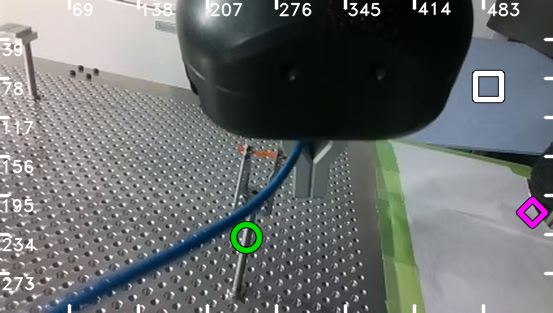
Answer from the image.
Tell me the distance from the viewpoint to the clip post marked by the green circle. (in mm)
about 347 millimetres
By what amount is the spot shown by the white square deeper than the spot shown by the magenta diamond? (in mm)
about 283 millimetres
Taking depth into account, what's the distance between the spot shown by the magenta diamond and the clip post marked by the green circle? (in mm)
about 540 millimetres
